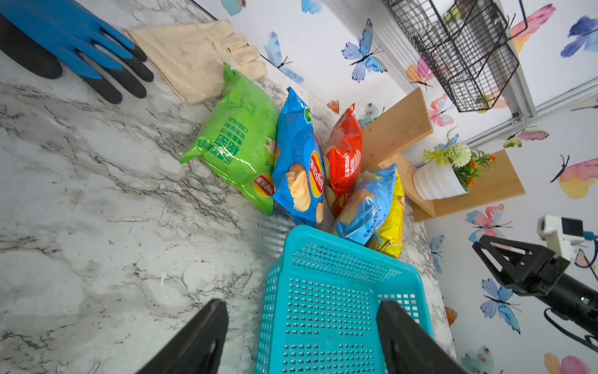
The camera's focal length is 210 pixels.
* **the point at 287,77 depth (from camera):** 54.7 cm
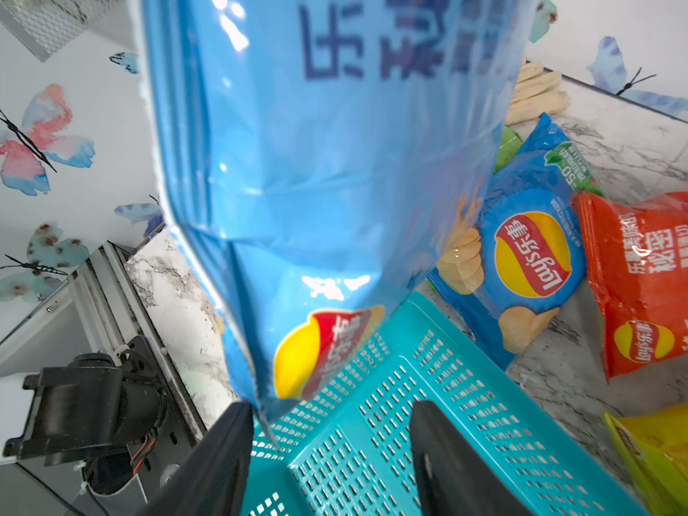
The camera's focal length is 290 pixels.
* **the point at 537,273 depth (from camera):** 29.7 cm
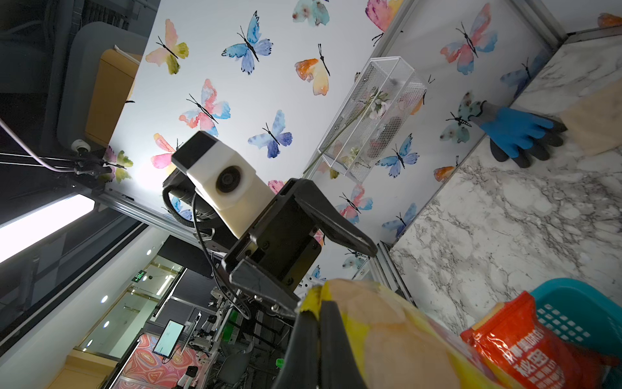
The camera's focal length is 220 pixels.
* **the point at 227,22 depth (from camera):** 57.0 cm
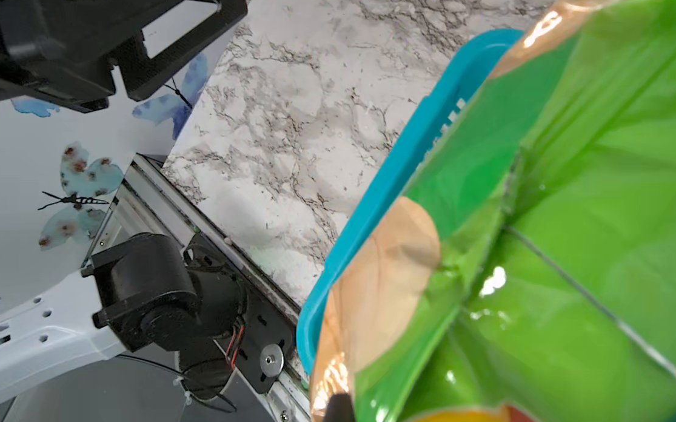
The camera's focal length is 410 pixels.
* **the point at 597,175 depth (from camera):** 6.3 cm
